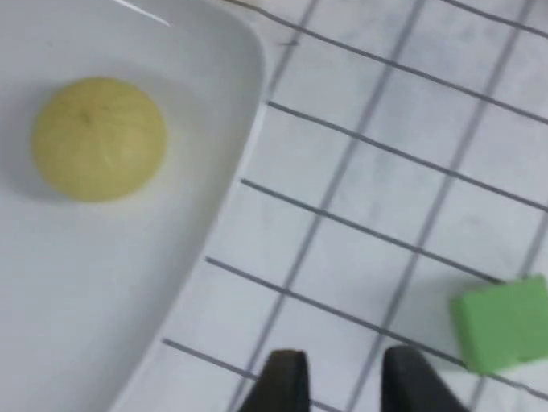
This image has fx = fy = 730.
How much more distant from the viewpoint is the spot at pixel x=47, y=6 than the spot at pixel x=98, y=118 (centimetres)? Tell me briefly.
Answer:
Roughly 5.1 cm.
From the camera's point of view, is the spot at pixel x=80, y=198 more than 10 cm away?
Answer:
Yes
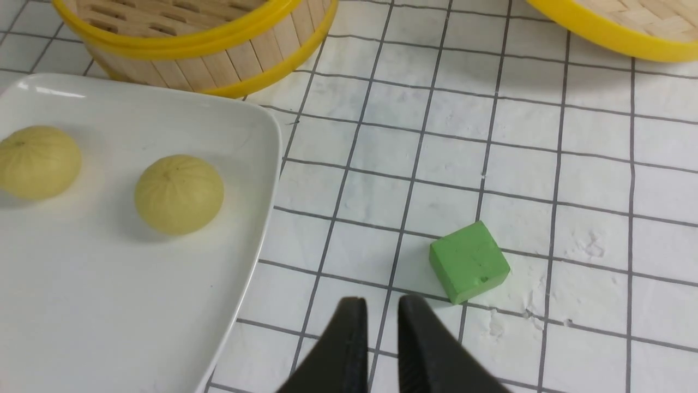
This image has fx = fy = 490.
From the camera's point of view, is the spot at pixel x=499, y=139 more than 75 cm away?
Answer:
No
